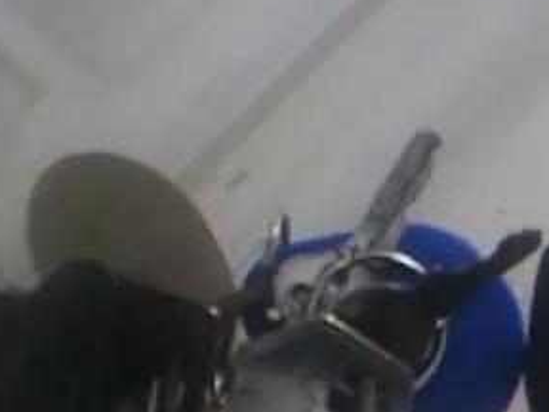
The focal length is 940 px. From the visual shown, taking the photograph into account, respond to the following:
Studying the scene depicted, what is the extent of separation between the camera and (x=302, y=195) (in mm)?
229

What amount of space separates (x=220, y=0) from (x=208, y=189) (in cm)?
5.3

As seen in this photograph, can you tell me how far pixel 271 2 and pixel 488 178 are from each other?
0.075 m

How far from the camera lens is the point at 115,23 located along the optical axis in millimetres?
255

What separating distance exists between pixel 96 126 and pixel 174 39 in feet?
0.102

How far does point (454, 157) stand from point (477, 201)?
0.040 ft

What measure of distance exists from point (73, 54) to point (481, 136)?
111mm

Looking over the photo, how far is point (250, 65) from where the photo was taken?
0.243 m

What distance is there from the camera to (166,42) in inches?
9.87

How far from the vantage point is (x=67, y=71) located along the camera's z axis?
254 mm

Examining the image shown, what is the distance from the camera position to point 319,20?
243mm

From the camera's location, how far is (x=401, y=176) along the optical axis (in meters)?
0.223

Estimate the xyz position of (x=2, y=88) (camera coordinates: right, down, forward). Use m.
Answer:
(-0.073, -0.032, 0.256)

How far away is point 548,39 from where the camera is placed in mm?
229

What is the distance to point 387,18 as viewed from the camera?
0.239 m

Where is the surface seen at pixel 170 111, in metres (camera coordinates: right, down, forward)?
(-0.027, -0.025, 0.244)

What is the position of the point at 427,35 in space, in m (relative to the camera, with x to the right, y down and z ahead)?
(0.039, -0.043, 0.235)

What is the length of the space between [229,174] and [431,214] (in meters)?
0.051
